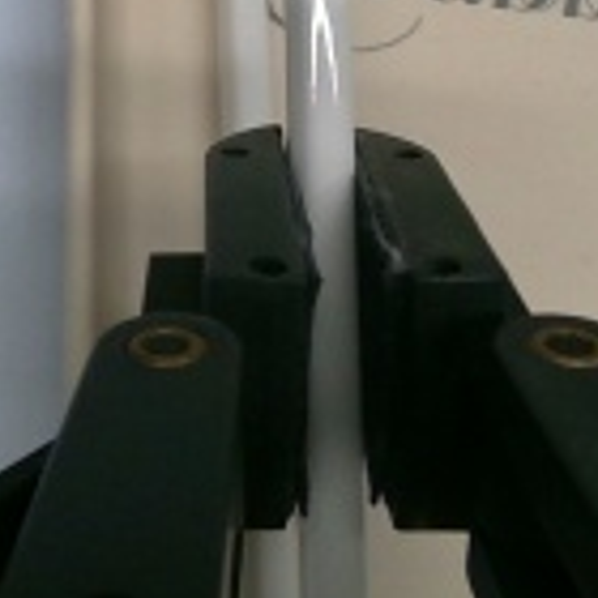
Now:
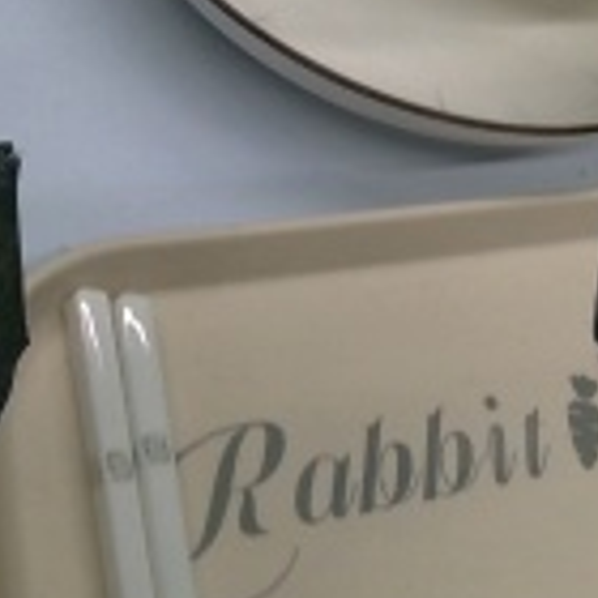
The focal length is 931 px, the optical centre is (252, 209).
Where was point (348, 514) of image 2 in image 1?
[479, 4]
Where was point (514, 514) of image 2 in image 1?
out of view
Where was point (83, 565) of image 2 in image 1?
out of view
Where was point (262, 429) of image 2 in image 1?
out of view
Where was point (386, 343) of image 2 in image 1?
out of view
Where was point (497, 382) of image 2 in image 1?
out of view
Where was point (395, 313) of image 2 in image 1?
out of view
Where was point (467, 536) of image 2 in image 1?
out of view
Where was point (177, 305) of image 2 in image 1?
out of view
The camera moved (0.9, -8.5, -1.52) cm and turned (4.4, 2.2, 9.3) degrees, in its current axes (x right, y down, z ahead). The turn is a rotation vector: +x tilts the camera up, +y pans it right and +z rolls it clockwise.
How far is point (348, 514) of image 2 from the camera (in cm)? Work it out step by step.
Same point in image 1: (479, 4)
Lens distortion: small
Without the rotation = (479, 4) rotated by (-4.4, -2.2, -9.3) degrees = (409, 49)
Parallax in y = 49 - 514 = -465 px
Pixels from centre = 49 - 209 = -160 px
Depth = (focal length * move down - pixels from centre * move ahead) / parallax = (931 * (-8.5) - (-160) * (-1.52)) / (-465) = (-7913.5 - 243.2) / (-465) = -8156.7 / (-465) = 17.5 cm
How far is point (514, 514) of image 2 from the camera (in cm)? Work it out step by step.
Same point in image 1: out of view, so can't triangulate
Depth ~ 18.2 cm
